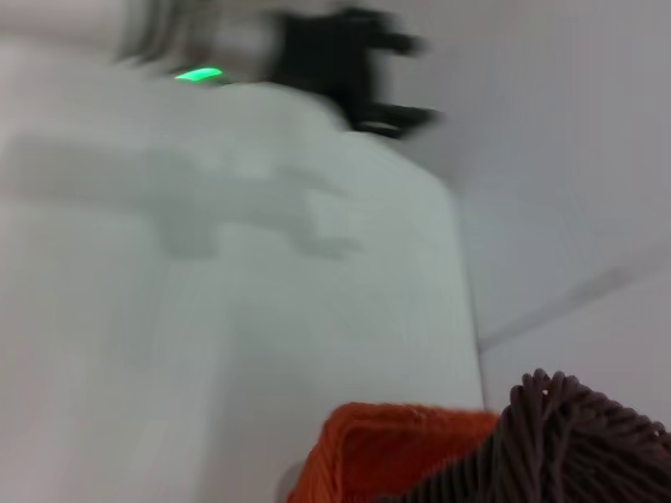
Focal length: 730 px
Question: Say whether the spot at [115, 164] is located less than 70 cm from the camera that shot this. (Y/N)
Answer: Y

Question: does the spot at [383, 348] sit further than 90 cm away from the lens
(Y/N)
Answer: N

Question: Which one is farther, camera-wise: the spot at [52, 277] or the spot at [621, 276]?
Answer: the spot at [621, 276]

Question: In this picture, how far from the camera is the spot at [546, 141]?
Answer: ~72.5 cm

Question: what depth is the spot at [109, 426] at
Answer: ~43.6 cm

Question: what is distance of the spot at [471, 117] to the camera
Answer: ~81.4 cm

